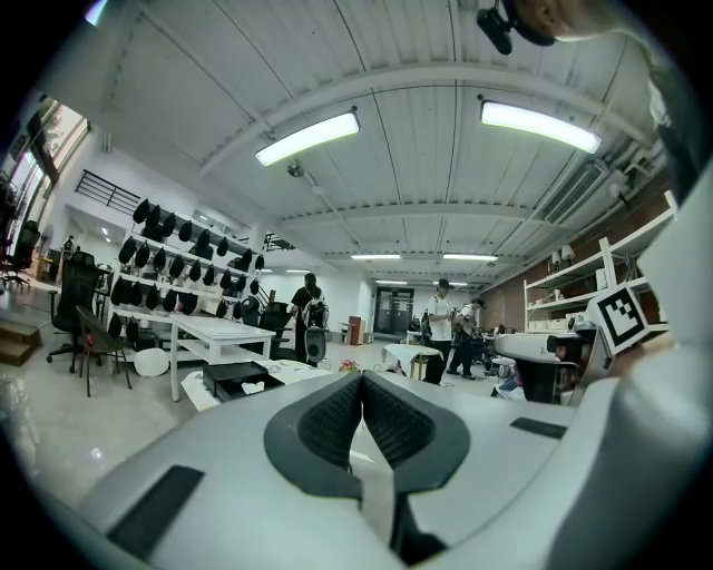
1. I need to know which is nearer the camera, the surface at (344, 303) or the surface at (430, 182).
surface at (430, 182)
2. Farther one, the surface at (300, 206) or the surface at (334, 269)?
surface at (334, 269)
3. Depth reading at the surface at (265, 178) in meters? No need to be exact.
2.2
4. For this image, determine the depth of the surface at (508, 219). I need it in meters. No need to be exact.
2.0
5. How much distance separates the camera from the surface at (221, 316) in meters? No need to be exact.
1.9
